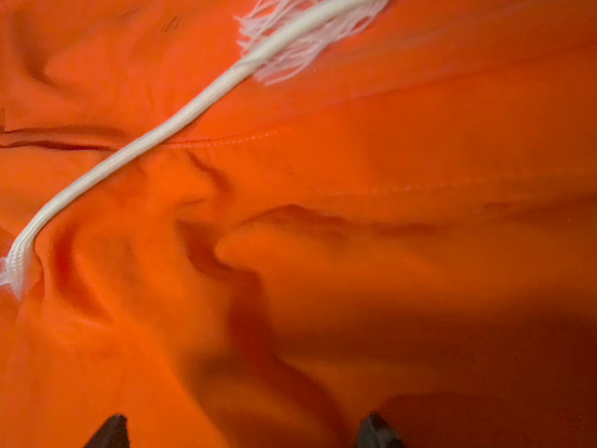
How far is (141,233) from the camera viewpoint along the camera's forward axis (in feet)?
0.427

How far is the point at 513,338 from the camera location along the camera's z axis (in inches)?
3.40

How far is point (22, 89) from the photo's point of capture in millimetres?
197

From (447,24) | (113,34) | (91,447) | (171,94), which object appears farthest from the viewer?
(113,34)

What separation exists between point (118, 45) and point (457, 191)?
6.01 inches

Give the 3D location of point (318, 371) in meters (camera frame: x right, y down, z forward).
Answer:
(0.005, 0.038, 0.101)

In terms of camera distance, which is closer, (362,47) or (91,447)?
(91,447)

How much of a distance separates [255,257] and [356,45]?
0.212 feet

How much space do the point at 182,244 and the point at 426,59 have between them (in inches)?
3.43

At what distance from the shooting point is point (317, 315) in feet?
0.340

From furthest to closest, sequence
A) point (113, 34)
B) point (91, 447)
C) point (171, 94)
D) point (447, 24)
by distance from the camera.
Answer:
point (113, 34)
point (171, 94)
point (447, 24)
point (91, 447)

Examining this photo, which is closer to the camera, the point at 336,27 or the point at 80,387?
the point at 336,27

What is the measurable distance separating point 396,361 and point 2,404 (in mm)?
194

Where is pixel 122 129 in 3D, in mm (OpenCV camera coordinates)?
(-76, -38, 146)

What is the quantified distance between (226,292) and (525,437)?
78 millimetres

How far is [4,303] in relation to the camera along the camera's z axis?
0.179 meters

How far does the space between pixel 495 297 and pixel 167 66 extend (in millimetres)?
124

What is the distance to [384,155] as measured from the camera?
0.335 feet

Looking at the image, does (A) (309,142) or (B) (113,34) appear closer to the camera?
(A) (309,142)

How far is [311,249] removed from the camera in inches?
4.14

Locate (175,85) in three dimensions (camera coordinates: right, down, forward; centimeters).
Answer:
(-4.6, -4.8, 13.0)

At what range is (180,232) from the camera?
0.400 ft

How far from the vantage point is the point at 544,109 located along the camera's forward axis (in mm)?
87
